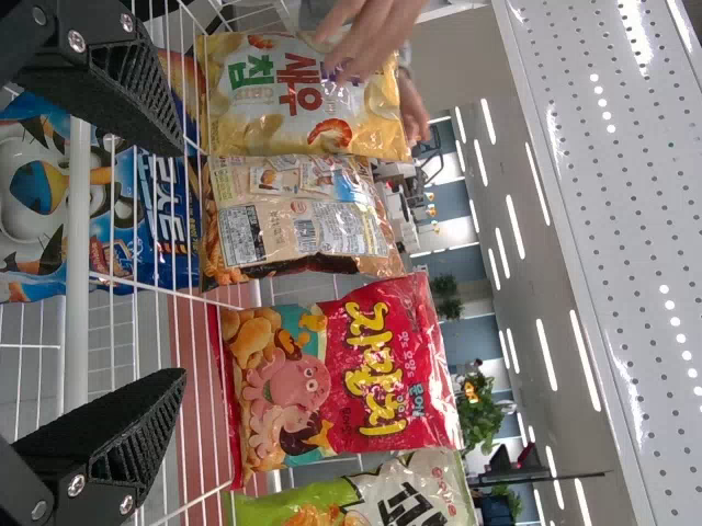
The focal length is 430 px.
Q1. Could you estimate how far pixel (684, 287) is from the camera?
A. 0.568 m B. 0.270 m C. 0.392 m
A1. C.

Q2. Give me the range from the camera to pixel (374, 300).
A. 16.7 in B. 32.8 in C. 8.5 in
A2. A.

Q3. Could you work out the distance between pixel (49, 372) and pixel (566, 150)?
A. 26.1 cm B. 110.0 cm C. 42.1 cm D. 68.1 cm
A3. D.

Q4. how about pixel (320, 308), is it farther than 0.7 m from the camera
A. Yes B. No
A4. B.

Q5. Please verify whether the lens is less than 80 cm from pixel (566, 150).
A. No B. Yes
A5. B.

